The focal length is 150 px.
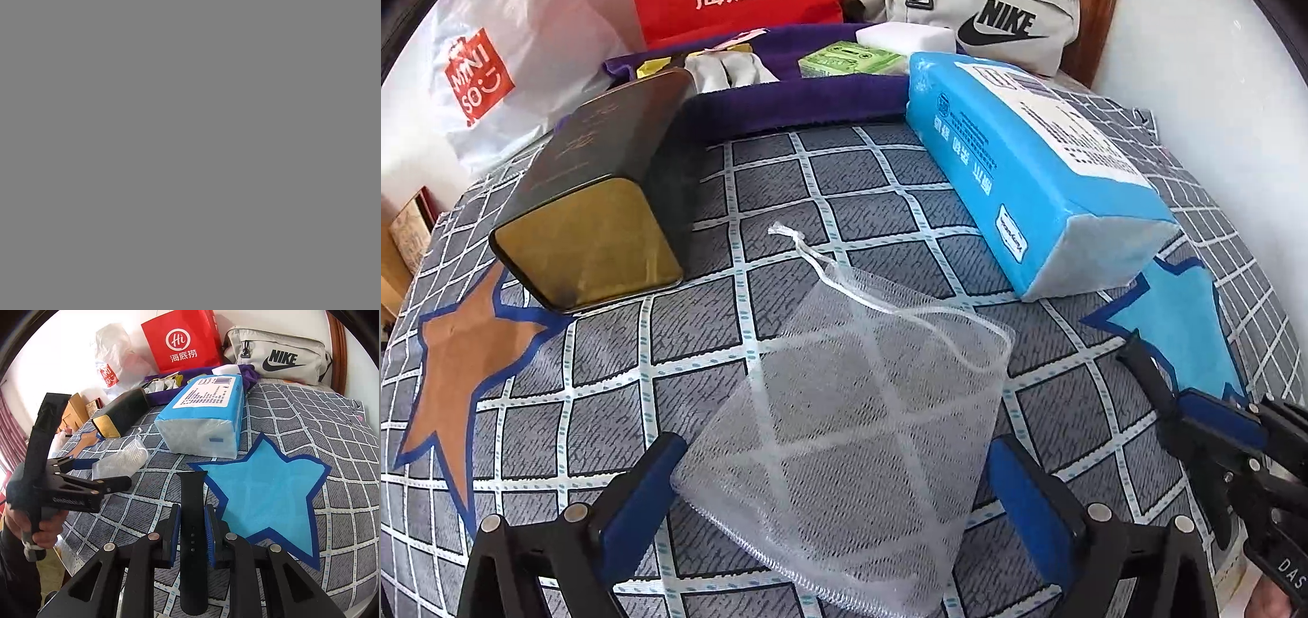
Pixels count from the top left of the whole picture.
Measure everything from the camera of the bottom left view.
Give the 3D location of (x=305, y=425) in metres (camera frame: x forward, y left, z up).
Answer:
(0.157, -0.164, 0.067)

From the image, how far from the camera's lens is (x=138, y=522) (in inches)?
5.48

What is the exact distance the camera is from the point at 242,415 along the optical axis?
0.211 meters

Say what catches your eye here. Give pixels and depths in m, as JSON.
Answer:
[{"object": "strap", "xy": [192, 523], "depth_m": 0.118}]

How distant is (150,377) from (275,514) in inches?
21.41

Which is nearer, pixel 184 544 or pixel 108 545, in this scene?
pixel 108 545

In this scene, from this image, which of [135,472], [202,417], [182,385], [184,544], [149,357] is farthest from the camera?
[149,357]

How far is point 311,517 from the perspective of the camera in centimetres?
9.2

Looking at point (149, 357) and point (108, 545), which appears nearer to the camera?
point (108, 545)

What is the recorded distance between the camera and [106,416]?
231mm

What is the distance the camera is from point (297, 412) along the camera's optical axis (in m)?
0.180

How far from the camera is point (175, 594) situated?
8.4 cm

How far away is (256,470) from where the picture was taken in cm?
14.2

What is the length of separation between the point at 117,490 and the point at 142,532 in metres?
0.058

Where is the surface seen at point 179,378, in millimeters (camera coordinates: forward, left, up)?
(371, 39, 276)

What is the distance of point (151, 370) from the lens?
0.447 meters

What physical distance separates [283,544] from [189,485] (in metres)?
0.103

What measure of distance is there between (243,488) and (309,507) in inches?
2.69
